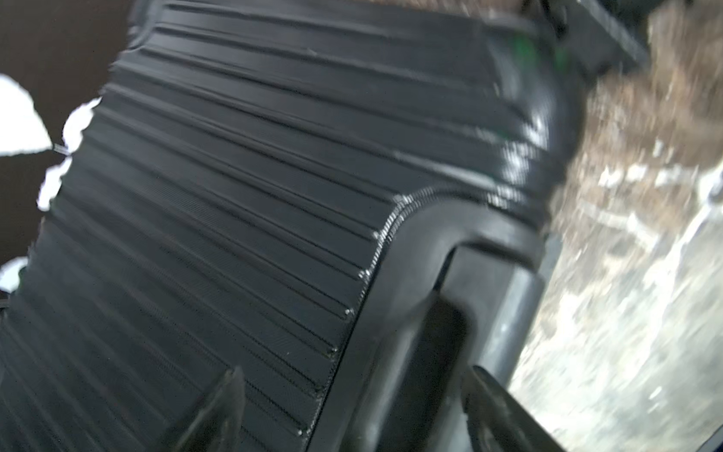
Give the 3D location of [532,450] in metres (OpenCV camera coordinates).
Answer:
(0.036, 0.044, 0.064)

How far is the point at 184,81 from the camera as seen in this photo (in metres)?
0.194

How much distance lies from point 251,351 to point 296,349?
28 millimetres

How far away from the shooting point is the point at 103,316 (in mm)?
193

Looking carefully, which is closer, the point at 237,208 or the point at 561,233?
the point at 237,208

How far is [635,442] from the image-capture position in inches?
10.84

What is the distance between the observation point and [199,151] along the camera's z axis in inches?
7.08

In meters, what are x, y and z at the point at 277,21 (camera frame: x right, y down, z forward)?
(-0.052, -0.117, 0.172)

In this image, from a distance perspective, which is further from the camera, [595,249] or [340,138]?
[595,249]

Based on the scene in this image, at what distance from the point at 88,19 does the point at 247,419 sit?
0.473 metres

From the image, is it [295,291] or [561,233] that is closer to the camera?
[295,291]

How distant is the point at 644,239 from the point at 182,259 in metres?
0.399

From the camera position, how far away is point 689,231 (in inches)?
11.07

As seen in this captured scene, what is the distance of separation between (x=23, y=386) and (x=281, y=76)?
0.290m

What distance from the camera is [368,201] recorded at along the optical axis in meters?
0.140

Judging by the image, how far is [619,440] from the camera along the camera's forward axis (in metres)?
0.279

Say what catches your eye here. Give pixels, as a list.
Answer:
- recessed handle (412,342)

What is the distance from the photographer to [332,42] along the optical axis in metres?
0.155
